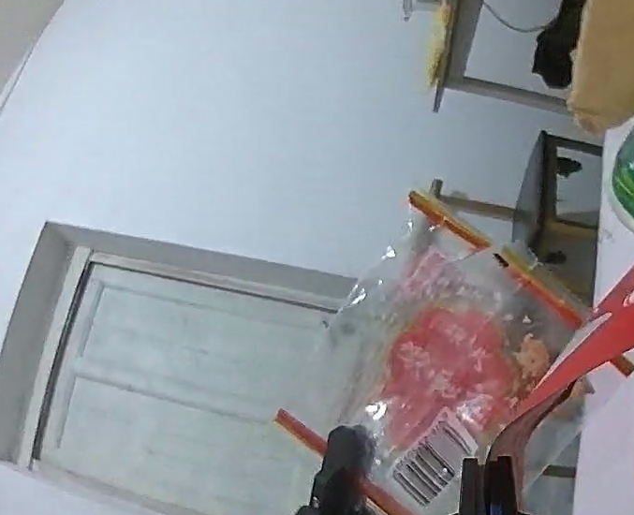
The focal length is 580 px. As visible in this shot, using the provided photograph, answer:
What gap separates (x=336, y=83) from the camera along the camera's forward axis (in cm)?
211.4

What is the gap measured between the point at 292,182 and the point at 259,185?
11.4 centimetres

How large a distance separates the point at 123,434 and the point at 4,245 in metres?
0.841

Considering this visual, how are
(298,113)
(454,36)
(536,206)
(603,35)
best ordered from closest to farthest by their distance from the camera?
(603,35), (454,36), (536,206), (298,113)

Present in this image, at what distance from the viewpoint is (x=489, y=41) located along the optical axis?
1725 mm

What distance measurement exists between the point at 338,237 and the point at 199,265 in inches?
20.12

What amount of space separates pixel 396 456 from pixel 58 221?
203.0 centimetres

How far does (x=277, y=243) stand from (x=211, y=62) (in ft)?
2.859

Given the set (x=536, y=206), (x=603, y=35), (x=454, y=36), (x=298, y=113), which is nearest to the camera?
(x=603, y=35)

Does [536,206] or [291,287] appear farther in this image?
[291,287]

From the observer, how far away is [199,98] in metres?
2.156

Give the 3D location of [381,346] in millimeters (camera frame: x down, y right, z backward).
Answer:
(42, 30, -269)

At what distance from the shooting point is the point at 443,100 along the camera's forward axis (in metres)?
2.018

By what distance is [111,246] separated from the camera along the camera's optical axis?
206.9 cm

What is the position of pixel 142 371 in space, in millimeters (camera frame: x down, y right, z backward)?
(378, -644, -1992)

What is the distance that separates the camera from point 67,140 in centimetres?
214.5

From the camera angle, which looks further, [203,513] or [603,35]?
[203,513]

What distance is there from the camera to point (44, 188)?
6.787 feet

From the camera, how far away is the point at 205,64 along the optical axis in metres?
2.224

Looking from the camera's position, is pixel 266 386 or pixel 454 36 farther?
pixel 266 386

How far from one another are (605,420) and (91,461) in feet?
6.322

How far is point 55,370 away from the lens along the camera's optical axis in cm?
200.4

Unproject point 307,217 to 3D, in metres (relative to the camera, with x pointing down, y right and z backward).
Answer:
(-0.131, -0.034, -1.917)
